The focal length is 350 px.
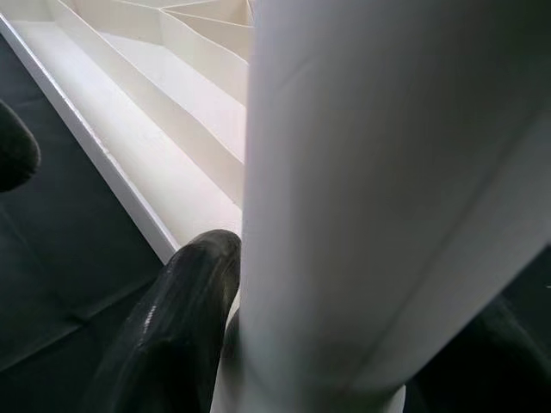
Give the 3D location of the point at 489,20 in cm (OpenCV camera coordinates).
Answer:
(2.4, -2.1, 3.9)

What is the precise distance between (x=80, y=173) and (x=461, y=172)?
0.615ft

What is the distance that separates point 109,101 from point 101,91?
1.3 centimetres

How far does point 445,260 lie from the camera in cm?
5.7

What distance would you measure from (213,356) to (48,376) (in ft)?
0.295

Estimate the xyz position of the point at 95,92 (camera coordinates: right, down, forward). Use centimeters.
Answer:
(-12.3, -7.5, 23.8)

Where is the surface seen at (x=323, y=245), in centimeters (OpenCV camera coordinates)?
(0.8, 0.7, 5.6)

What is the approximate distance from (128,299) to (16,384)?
42 mm

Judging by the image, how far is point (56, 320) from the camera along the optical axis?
5.14 inches

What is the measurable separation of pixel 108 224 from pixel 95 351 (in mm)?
60

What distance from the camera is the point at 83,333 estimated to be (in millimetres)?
129

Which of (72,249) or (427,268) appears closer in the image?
(427,268)

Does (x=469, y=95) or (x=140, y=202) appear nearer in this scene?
(x=469, y=95)

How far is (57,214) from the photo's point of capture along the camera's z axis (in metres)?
0.164

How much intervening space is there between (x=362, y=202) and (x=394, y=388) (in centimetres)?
3.7

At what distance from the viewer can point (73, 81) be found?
0.801 ft

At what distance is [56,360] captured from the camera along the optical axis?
0.396 ft

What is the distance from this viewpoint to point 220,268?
0.073 metres

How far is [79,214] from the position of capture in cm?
16.6

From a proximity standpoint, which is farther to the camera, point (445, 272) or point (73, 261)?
point (73, 261)

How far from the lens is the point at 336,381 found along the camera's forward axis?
59 millimetres
